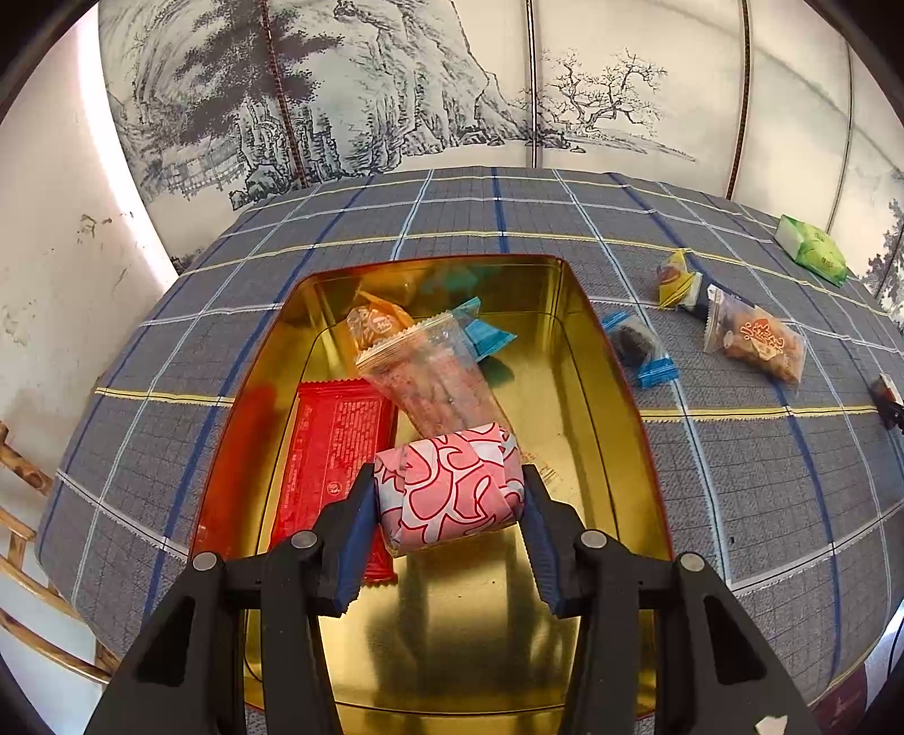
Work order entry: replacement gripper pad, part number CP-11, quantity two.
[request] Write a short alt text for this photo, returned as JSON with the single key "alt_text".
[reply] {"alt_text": "A gripper holds a pink-and-white patterned packet above a shiny gold tray of wrapped snacks on a checked tablecloth."}
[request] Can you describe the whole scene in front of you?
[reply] A table covered with a grey cloth striped in blue, white and yellow holds a shiny gold tray containing a red packet, a clear packet and small orange and blue wrapped items. More small packets lie on the cloth to the right of the tray, with a green package further back. Behind the table is a panelled backdrop with an ink-style landscape of rocks and trees.
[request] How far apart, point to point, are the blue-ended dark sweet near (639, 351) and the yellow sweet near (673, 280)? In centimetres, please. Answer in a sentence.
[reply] The segment joining the blue-ended dark sweet near (639, 351) and the yellow sweet near (673, 280) has a length of 9.2 centimeters.
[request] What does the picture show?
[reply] It shows my gripper holding a pink-and-white wrapped item over a gold tray with other packaged snacks in it, on a table with a checked cloth.
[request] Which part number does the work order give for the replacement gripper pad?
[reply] The part number is CP-11.
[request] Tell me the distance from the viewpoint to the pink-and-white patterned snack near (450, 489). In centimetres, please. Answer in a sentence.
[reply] From the lens, the pink-and-white patterned snack near (450, 489) is about 10.0 centimeters away.
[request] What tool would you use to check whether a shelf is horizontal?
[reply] A spirit level.
